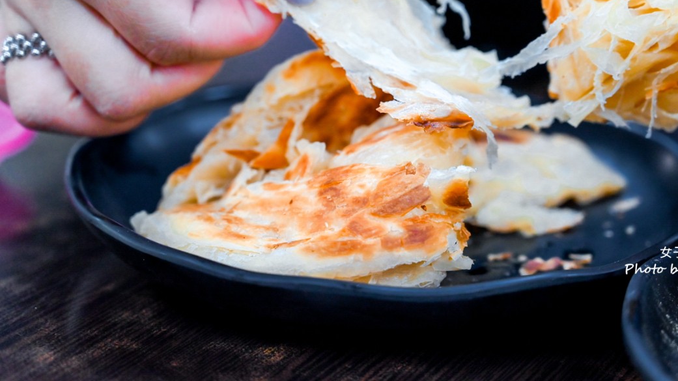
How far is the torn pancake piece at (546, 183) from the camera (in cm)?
45.8
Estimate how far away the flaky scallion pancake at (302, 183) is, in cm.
41.0
